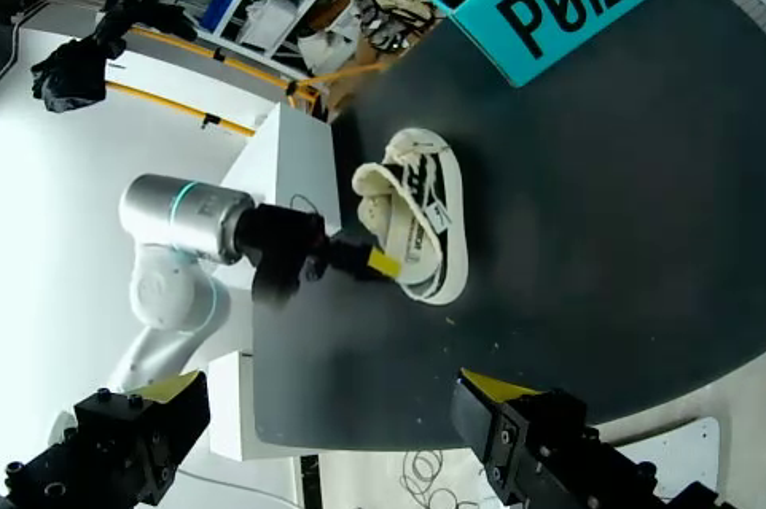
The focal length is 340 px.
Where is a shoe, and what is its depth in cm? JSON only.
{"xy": [411, 207], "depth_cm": 36.6}
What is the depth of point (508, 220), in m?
0.355
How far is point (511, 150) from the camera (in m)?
0.363
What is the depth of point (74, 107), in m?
1.072
